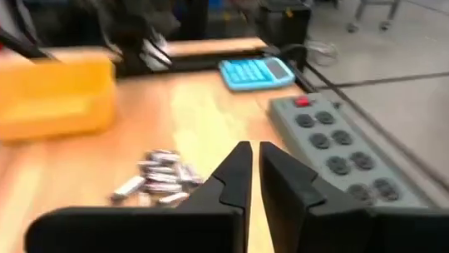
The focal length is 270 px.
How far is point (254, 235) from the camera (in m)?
0.33
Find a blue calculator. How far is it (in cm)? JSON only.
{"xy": [249, 74], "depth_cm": 60.4}
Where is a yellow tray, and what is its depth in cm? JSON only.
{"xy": [44, 99], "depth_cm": 52.1}
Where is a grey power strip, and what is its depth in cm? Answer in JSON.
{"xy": [323, 141], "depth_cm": 40.7}
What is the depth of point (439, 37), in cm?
320.5
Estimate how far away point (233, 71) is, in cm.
61.1
